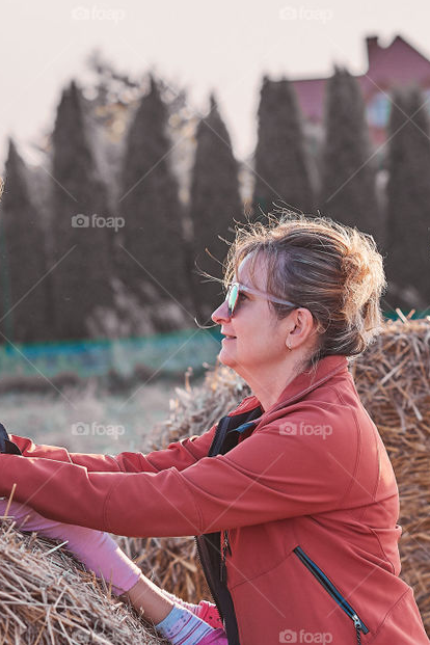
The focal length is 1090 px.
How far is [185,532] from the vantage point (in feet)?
7.14

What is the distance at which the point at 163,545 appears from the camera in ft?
12.4

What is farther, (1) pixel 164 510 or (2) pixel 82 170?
(2) pixel 82 170

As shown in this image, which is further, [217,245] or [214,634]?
[217,245]

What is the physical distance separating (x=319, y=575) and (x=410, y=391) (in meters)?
1.81

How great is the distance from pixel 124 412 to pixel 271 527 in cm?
1104

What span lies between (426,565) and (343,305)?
1.81 metres

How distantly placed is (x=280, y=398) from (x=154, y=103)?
1219 cm

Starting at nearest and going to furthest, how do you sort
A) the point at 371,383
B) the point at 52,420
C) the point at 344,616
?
the point at 344,616 < the point at 371,383 < the point at 52,420

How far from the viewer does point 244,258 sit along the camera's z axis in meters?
2.55

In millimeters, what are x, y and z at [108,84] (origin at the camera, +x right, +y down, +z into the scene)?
(-2288, -5105, 23756)

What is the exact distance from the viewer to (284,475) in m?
2.17

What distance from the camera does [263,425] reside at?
7.62 feet

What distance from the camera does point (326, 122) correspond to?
46.6 ft

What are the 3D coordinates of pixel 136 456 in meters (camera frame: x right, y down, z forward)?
(-0.19, 0.33, 2.70)

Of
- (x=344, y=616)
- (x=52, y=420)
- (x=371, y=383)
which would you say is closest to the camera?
(x=344, y=616)

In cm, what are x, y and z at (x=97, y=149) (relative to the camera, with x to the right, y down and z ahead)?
(-151, -222, 1417)

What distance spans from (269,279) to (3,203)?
11.8 m

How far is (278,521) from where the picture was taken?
7.38 feet

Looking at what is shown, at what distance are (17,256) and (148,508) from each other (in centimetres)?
1213

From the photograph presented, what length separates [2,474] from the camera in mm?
2222

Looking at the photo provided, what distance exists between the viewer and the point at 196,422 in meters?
3.98

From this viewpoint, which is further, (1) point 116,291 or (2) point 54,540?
(1) point 116,291
